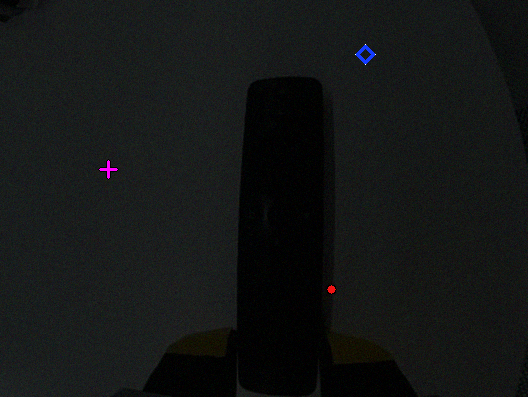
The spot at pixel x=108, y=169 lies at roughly 16.3 cm from the camera.
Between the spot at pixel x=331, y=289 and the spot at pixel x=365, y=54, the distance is 13.2 cm.
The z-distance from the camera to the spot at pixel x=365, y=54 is 14.0 cm.
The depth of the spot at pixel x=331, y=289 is 13.0 cm.
